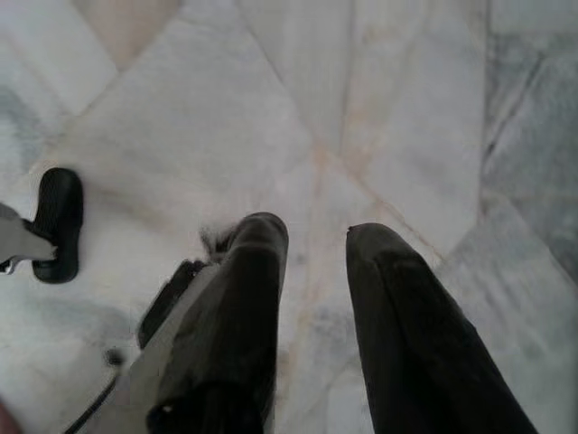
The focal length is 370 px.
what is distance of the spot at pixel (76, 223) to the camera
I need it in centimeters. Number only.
60.2
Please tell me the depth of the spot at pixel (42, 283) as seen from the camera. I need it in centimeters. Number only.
62.1
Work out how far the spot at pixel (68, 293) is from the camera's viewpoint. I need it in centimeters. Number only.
62.5
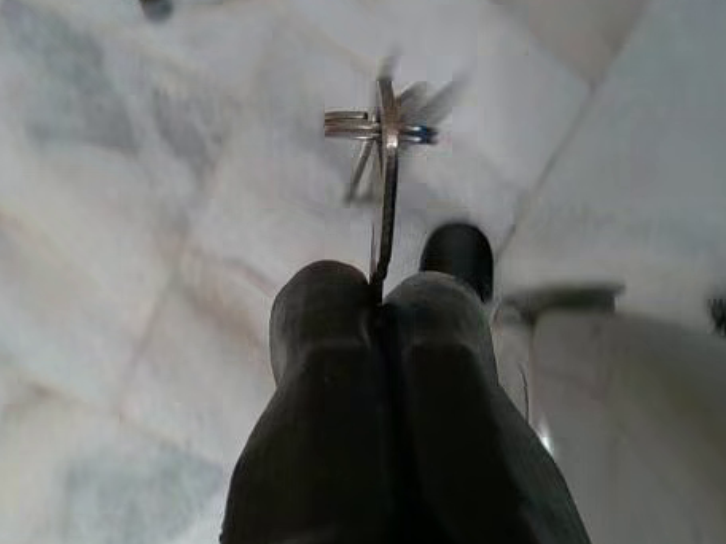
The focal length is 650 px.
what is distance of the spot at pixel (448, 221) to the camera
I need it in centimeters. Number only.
63.2
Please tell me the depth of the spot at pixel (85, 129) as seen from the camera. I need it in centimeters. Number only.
63.6
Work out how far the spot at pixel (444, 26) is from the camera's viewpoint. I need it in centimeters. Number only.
60.2
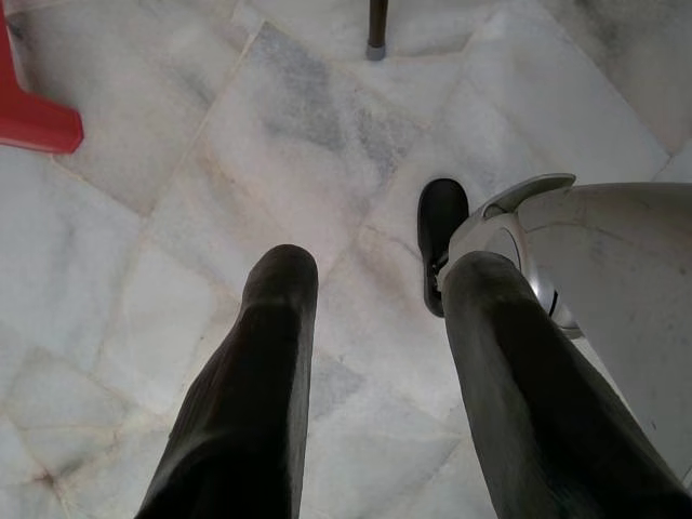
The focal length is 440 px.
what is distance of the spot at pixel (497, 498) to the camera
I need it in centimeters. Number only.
7.7
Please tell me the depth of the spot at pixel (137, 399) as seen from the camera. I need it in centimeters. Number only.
70.4
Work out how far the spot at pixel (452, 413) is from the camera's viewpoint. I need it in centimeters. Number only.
66.8
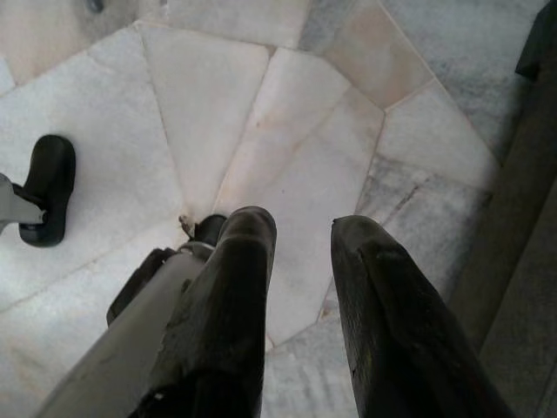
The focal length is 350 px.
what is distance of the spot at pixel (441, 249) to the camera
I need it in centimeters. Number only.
66.6
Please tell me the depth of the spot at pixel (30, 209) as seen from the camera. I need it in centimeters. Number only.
53.9
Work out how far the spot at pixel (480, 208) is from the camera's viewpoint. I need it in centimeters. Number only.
66.7
